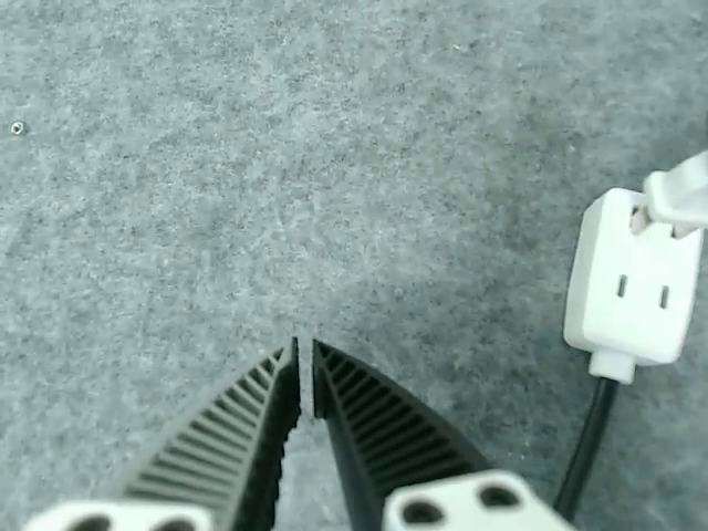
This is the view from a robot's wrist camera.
Q1. At what distance from the camera does the white outlet socket at column 632, row 278 appear? Answer in centimeters. Answer in a sentence.
A1. From the viewpoint of this photo, the white outlet socket at column 632, row 278 is 14.4 cm away.

Q2. I need the actual distance from the spot at pixel column 615, row 103 to the white outlet socket at column 632, row 278, not the on-screen one. Answer in centimeters. Answer in a sentence.
A2. A string stretched from the spot at pixel column 615, row 103 to the white outlet socket at column 632, row 278 would measure 7.4 cm.

Q3. Does the gap between the lens and the spot at pixel column 134, row 69 exceed 40 cm?
A3. nope

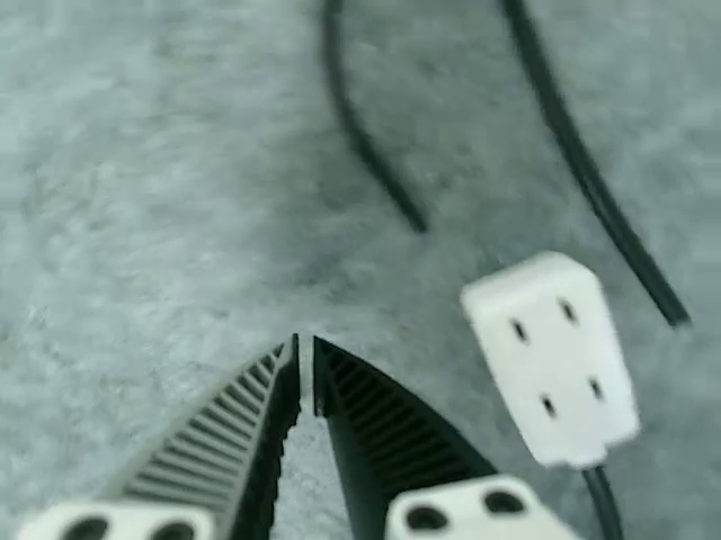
Q4. At what distance from the camera does the white outlet socket at column 552, row 358 appear? Answer in centimeters. Answer in a sentence.
A4. From the viewpoint of this photo, the white outlet socket at column 552, row 358 is 12.0 cm away.

Q5. I need the actual distance from the spot at pixel column 457, row 27 to the white outlet socket at column 552, row 358, not the on-screen one. Answer in centimeters. Answer in a sentence.
A5. A string stretched from the spot at pixel column 457, row 27 to the white outlet socket at column 552, row 358 would measure 8.5 cm.

Q6. Does the gap between the lens and the spot at pixel column 457, row 27 exceed 30 cm?
A6. nope

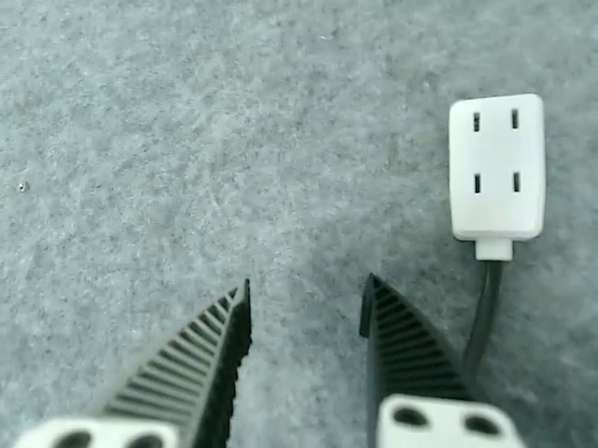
Q7. At what distance from the camera does the white outlet socket at column 495, row 167 appear? Answer in centimeters. Answer in a sentence.
A7. From the viewpoint of this photo, the white outlet socket at column 495, row 167 is 14.3 cm away.

Q8. I need the actual distance from the white outlet socket at column 495, row 167 to the spot at pixel column 557, row 101, not the on-screen one. Answer in centimeters. Answer in a sentence.
A8. A string stretched from the white outlet socket at column 495, row 167 to the spot at pixel column 557, row 101 would measure 5.2 cm.

Q9. Does the gap between the lens and the spot at pixel column 348, row 136 exceed 9.2 cm?
A9. yep

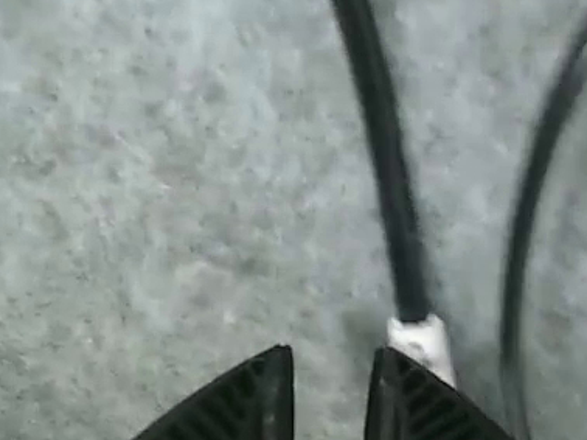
Q10. At what distance from the camera does the spot at pixel column 86, row 216 appear? Answer in centimeters. Answer in a sentence.
A10. From the viewpoint of this photo, the spot at pixel column 86, row 216 is 13.6 cm away.

Q11. I need the actual distance from the spot at pixel column 564, row 187 to the plug at column 416, row 347, not the on-screen one. Answer in centimeters. Answer in a sentence.
A11. A string stretched from the spot at pixel column 564, row 187 to the plug at column 416, row 347 would measure 3.9 cm.

Q12. Does the gap between the lens and the plug at column 416, row 347 exceed 5 cm?
A12. yep

